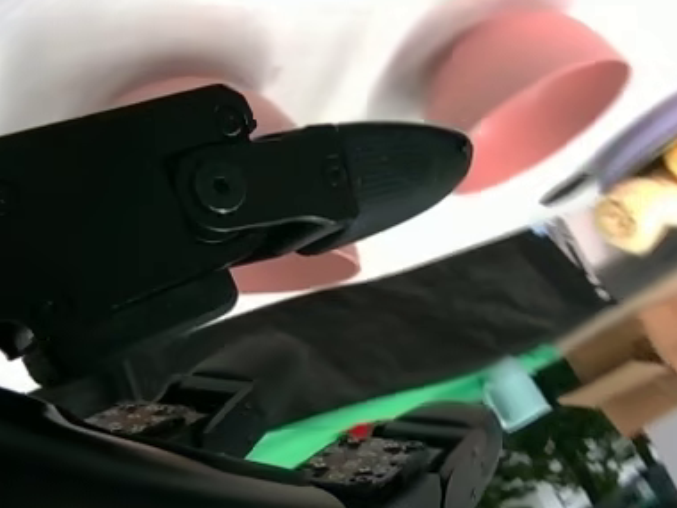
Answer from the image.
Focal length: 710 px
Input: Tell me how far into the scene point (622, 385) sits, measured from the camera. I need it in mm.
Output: 1926
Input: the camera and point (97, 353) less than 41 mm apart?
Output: No
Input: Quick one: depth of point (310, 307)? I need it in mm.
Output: 910
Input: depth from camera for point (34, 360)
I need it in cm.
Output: 8.2
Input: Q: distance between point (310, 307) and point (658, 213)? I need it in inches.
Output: 17.1
